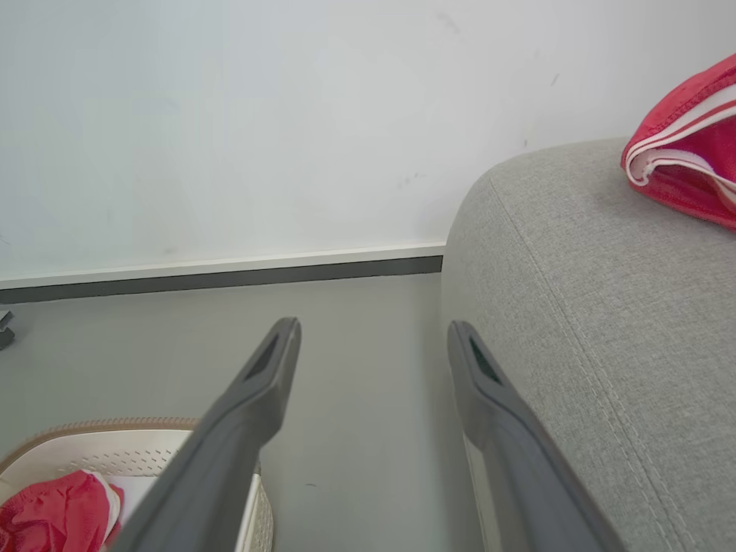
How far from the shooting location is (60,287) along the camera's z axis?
826mm

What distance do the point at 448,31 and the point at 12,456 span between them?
737 mm

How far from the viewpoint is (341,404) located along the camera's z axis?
56.2 cm

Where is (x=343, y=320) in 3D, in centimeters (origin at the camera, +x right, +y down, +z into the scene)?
(-4.8, 8.4, 70.6)

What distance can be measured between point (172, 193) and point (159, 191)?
23 millimetres

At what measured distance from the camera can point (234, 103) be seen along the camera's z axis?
60.0 centimetres

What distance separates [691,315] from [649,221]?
0.278ft

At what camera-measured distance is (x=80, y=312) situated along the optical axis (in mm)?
809

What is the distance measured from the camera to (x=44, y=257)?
789 millimetres

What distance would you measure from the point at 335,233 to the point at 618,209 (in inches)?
20.93

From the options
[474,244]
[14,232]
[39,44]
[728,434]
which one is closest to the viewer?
[728,434]

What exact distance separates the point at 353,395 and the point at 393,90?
1.535 feet

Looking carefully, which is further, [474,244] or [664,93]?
[664,93]

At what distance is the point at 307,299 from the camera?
763 millimetres

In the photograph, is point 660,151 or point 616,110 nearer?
point 660,151

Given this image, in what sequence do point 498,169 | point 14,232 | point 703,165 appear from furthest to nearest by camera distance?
point 14,232 → point 498,169 → point 703,165

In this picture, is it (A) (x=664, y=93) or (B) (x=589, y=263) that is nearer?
(B) (x=589, y=263)

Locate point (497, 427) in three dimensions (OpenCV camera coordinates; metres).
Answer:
(0.025, 0.030, 0.071)

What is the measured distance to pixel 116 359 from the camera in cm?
68.8

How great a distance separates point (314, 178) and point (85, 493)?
21.16 inches

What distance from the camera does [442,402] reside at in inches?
21.47

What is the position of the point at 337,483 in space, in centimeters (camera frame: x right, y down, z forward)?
(-4.0, 27.0, 46.9)

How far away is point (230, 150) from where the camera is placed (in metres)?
0.646
